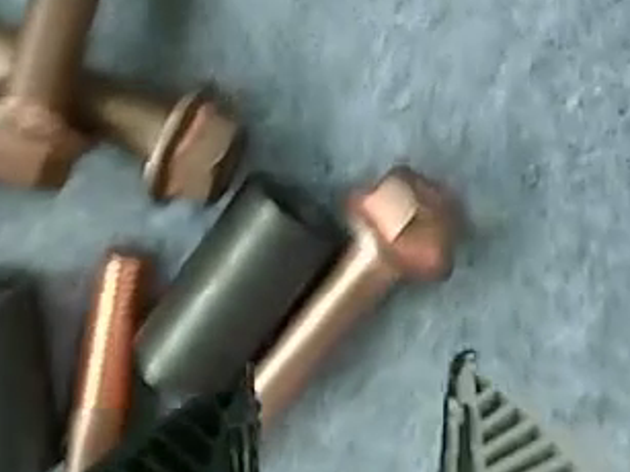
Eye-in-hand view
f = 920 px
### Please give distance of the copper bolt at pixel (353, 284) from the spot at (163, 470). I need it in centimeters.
About 4.8 centimeters

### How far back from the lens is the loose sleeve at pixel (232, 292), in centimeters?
About 14.3 centimeters

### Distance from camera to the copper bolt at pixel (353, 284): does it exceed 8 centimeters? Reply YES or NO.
YES

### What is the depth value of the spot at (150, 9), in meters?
About 0.149 meters

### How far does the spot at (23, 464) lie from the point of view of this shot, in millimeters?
About 158 millimeters

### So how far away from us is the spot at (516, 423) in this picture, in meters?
About 0.112 meters

